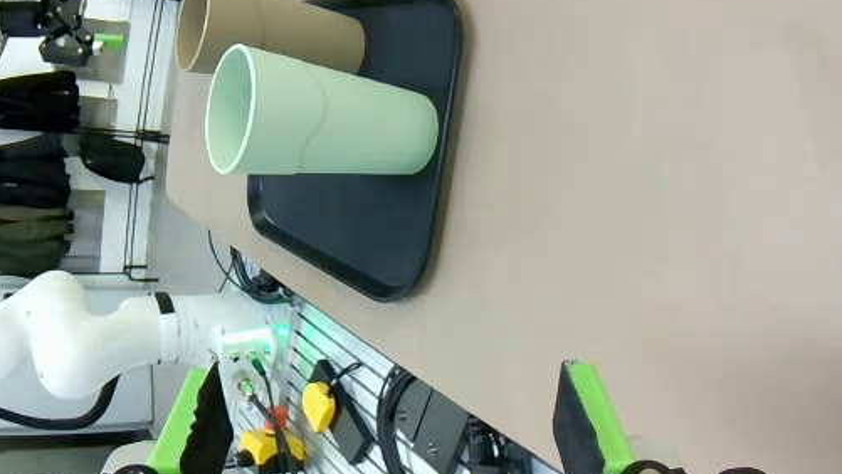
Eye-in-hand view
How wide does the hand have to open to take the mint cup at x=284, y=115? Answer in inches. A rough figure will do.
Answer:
3 in
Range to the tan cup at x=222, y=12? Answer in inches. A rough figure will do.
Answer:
18 in
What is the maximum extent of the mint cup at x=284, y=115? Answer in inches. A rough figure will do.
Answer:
7 in
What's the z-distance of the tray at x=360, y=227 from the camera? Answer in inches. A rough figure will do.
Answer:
22 in
